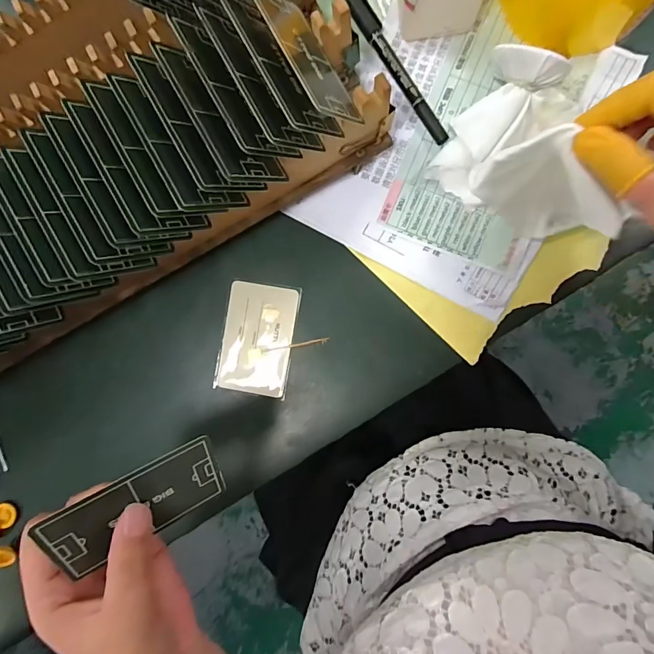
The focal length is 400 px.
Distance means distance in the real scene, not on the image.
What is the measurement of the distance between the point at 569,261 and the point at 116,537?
1.092 feet

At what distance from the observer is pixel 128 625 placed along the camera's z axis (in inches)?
7.56

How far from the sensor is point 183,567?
3.351ft

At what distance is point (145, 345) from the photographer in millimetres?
316

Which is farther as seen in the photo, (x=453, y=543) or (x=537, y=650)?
(x=453, y=543)

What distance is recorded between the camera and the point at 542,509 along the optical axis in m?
0.35

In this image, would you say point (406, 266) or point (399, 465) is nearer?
point (406, 266)

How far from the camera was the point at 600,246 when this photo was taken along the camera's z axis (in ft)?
0.96

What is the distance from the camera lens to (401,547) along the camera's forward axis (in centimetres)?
35.3

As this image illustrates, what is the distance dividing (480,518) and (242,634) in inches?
41.65

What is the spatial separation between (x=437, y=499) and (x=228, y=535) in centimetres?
93.0

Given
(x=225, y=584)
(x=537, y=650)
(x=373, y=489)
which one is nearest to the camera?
(x=537, y=650)

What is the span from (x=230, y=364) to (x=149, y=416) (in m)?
0.08

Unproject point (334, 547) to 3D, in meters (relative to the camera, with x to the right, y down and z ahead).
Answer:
(0.007, 0.225, 0.412)

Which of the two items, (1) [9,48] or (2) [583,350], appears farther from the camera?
(2) [583,350]

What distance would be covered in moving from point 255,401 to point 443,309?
0.530 ft

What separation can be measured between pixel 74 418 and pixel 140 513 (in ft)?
0.52

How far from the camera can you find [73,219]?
0.702 ft

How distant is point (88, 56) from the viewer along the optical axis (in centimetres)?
24.4

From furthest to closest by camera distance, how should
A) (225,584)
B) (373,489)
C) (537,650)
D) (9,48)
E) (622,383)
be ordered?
1. (225,584)
2. (622,383)
3. (373,489)
4. (9,48)
5. (537,650)

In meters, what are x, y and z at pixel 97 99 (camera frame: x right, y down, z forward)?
(-0.121, -0.120, 0.213)

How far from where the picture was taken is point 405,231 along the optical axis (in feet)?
1.00

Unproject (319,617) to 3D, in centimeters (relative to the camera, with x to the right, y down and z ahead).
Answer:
(-0.8, 29.0, 40.4)
